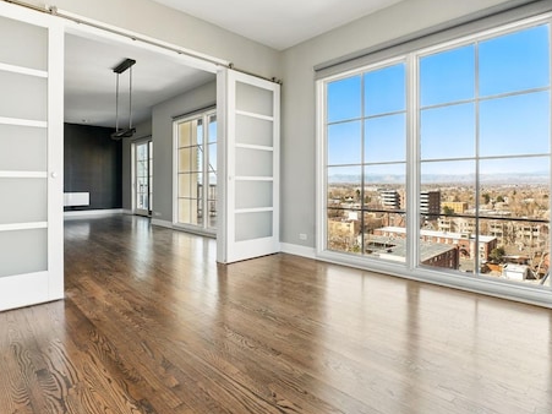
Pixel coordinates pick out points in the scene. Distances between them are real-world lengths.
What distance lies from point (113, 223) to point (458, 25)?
816 cm

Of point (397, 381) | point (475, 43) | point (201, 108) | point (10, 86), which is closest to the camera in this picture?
point (397, 381)

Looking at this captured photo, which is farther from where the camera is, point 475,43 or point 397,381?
point 475,43

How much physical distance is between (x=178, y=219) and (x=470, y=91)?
6.05 meters

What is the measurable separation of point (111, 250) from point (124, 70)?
119 inches

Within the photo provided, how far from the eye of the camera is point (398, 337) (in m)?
2.13

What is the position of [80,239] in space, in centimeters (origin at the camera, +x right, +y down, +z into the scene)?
(-351, 57, 584)

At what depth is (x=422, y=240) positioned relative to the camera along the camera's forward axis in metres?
3.40

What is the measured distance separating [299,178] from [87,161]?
8.81 m

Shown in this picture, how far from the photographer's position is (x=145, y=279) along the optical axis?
3.36 meters

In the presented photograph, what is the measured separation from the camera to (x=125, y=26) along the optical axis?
10.1ft

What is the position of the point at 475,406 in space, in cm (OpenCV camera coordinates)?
(87, 86, 148)

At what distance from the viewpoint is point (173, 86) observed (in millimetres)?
6445

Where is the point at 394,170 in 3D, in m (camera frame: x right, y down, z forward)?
(1.31, -0.41, 3.59)

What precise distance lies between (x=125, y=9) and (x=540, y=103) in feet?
12.6

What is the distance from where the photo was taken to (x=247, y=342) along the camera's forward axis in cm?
205

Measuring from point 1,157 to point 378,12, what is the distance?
3.86 meters

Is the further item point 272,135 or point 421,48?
point 272,135

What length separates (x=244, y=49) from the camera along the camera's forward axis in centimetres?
419

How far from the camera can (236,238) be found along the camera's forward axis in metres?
4.23

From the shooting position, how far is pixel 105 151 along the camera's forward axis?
10771 millimetres

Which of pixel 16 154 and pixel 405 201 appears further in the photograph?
pixel 405 201

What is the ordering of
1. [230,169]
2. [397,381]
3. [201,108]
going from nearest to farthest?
[397,381]
[230,169]
[201,108]
